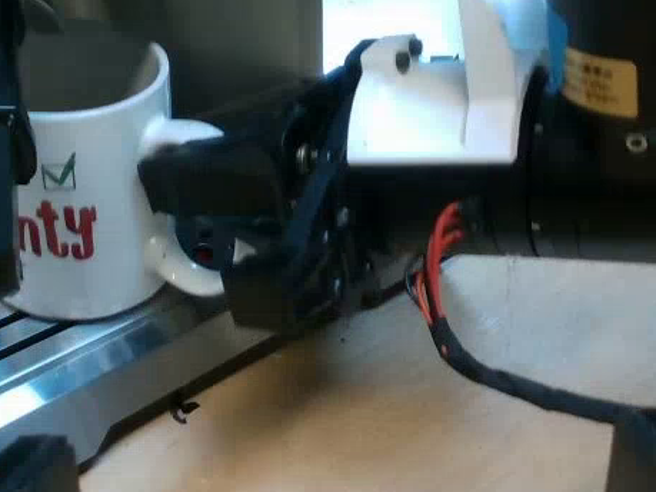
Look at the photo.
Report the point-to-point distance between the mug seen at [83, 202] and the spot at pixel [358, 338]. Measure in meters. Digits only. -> 0.176
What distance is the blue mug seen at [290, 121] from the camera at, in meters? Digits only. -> not in the image
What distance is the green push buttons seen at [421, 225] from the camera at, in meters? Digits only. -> no green push buttons visible
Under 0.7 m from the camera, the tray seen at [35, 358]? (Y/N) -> Y
